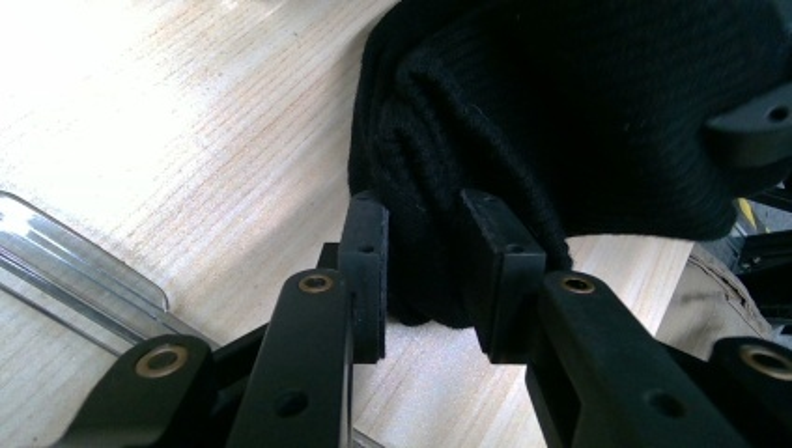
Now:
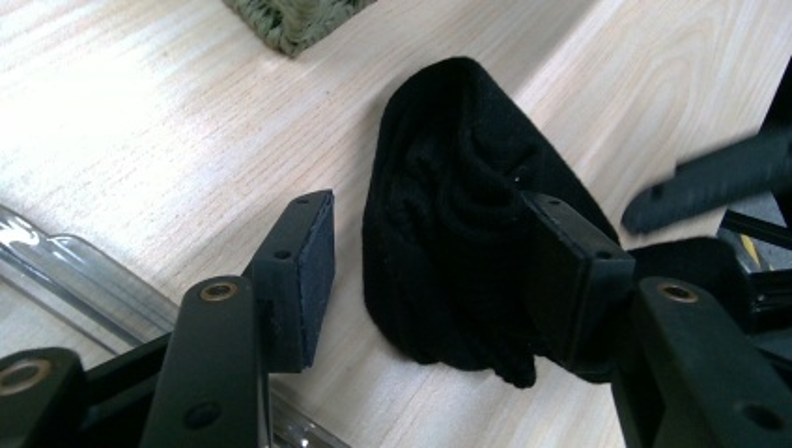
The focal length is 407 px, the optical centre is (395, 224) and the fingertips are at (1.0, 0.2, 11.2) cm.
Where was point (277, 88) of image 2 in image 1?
[238, 29]
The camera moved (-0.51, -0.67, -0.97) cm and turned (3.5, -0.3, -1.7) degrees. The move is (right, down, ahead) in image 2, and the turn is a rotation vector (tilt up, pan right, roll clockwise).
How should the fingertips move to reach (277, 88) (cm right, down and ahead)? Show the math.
Same point in image 1: (238, 29)
Lens distortion: small
Without the rotation = (238, 29) rotated by (-3.5, 0.3, 1.7) degrees = (250, 55)
Parallax in y = 55 − 88 = -33 px
Pixels from centre = 55 − 224 = -169 px
Depth = (focal length × move down − pixels from centre × move ahead) ÷ parallax = (407 × (-0.67) − (-169) × (-0.97)) ÷ (-33) = (-272.69 − 163.93) ÷ (-33) = -436.62 ÷ (-33) = 13.2 cm
Right of the camera = (x − centre x) × depth ÷ focal length = (277 − 395) × 13.2 ÷ 407 = -3.8 cm
Down from the camera = (y − centre y) × depth ÷ focal length = (88 − 224) × 13.2 ÷ 407 = -4.4 cm
Offset = (right, down, depth) − fingertips = (-3.8, -4.4, 13.2) − (1.0, 0.2, 11.2) = (-4.8, -4.6, 2.0) cm
Between the fingers? no
